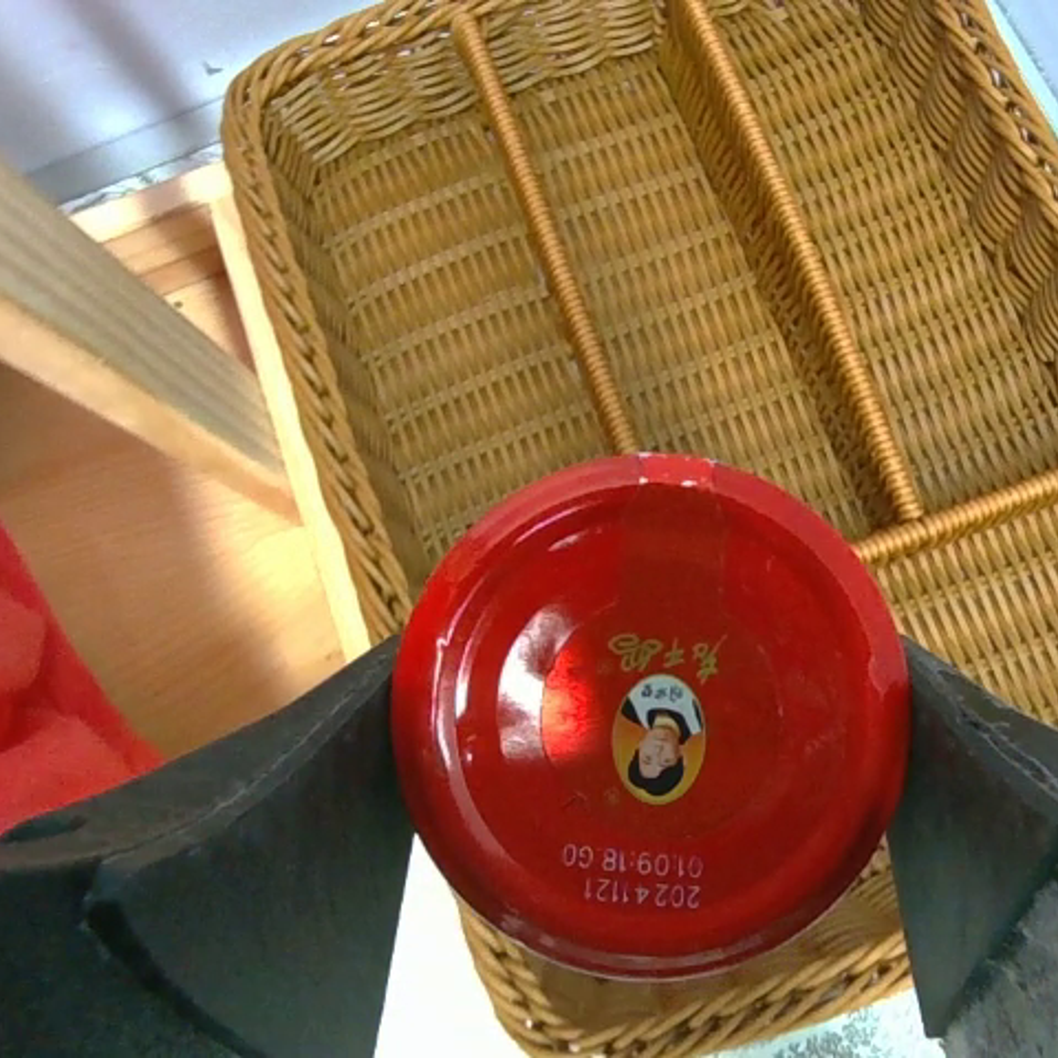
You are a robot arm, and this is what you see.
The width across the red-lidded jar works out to 6 cm.
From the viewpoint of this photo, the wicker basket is 41 cm away.
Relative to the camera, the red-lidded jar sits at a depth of 12 cm.
